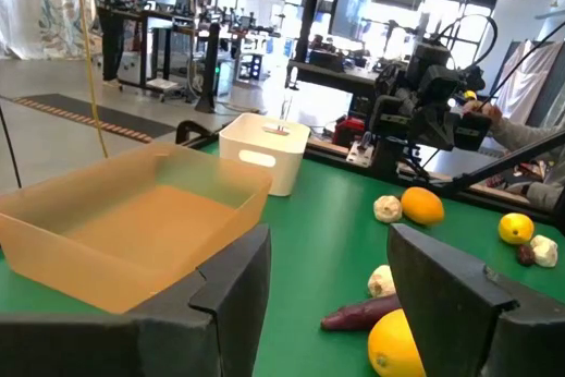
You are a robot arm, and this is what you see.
### Gripper-to-long purple eggplant alignment offset, please.
4.5cm right, 17.5cm down

